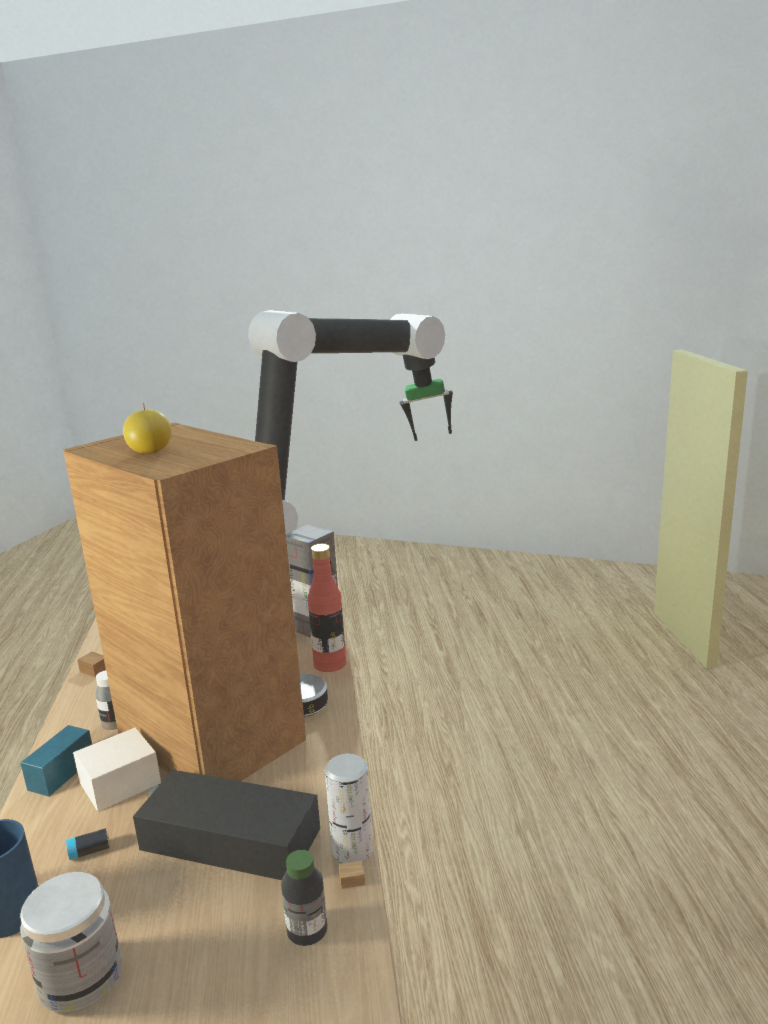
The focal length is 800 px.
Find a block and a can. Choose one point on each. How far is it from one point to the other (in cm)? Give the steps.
Block: pixel (351, 874), depth ~ 97.6 cm
Can: pixel (349, 808), depth ~ 98.0 cm
Difference across the image ~ 7.9 cm
Depth difference = 98.0 - 97.6 = 0.4 cm
Total distance = sqrt(difference across the image**2 + depth difference**2) = sqrt(7.9**2 + 0.4**2) = 7.9 cm
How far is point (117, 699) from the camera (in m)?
1.258
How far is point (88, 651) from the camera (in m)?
1.567
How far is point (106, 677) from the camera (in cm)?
129.7
